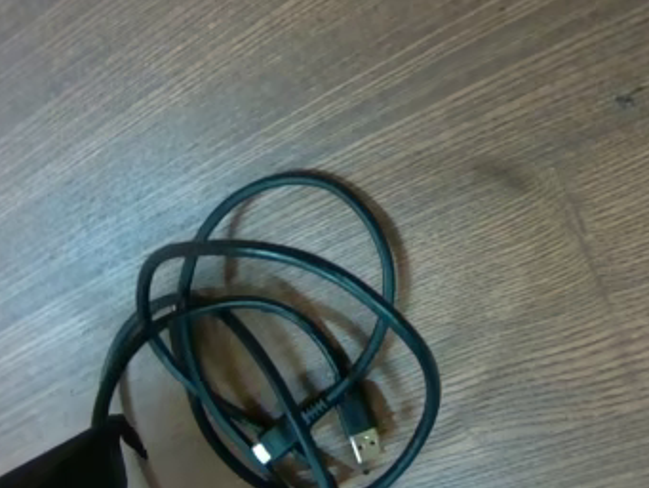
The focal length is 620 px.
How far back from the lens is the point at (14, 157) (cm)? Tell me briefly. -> Roughly 35.4 cm from the viewpoint.
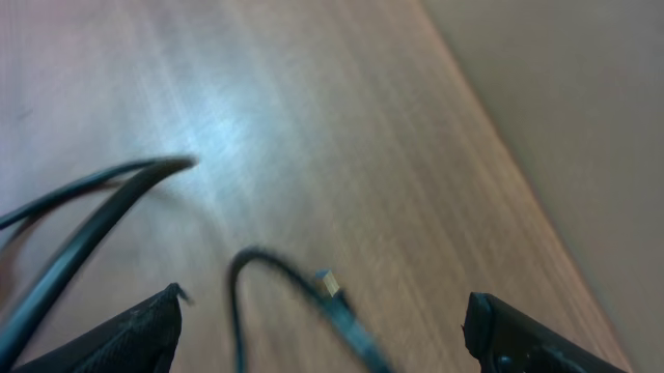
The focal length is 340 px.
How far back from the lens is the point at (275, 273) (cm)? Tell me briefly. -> Roughly 19.5 cm from the viewpoint.
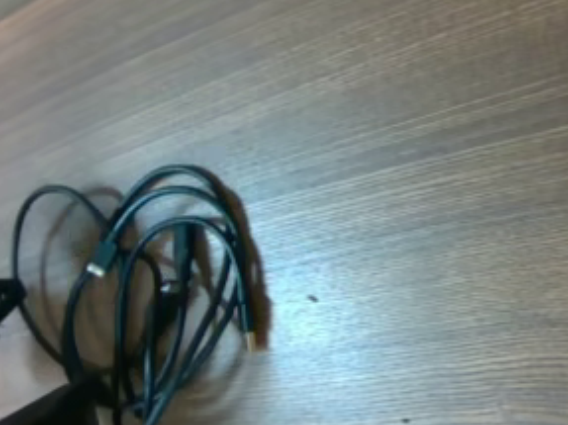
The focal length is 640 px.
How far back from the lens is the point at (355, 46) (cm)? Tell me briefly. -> Roughly 38.4 cm from the viewpoint.
